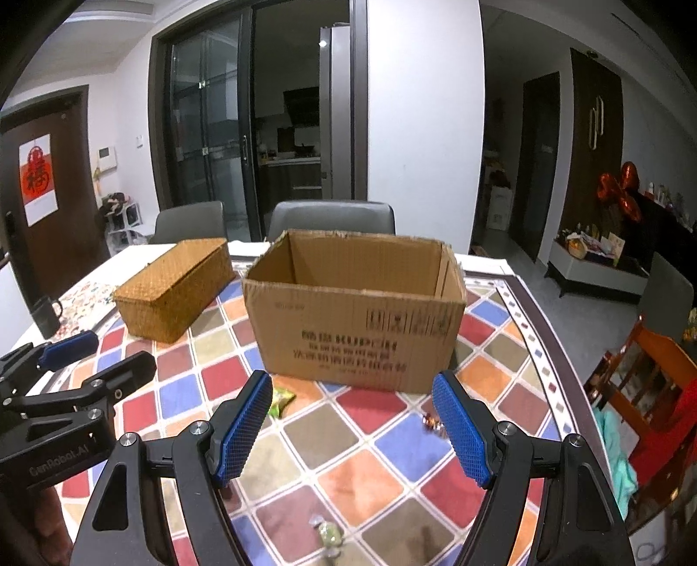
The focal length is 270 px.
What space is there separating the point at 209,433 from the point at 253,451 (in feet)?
0.749

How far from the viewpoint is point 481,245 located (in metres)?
2.635

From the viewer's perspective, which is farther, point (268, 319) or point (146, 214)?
point (146, 214)

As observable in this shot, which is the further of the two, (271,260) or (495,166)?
(495,166)

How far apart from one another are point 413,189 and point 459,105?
1.733 ft

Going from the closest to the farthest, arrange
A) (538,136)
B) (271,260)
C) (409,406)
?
(409,406) < (271,260) < (538,136)

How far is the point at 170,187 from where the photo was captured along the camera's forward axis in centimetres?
156.3

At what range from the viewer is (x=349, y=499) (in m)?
0.210

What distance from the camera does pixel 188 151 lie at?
1413mm

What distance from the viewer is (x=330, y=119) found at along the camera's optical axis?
1.336 m

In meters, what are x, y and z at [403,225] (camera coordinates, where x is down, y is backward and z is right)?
(-0.406, -1.407, 0.276)

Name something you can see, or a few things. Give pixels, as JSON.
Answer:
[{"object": "small pale-green wrapped candy", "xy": [329, 533]}]

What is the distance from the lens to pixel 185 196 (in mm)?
1614

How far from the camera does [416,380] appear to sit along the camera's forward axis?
0.300 meters

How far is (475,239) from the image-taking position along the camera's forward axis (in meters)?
2.760

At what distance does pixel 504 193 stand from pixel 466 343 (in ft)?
10.802

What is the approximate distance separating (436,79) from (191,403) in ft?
4.942

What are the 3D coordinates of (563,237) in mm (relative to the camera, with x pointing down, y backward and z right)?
(-545, -1755, 1826)
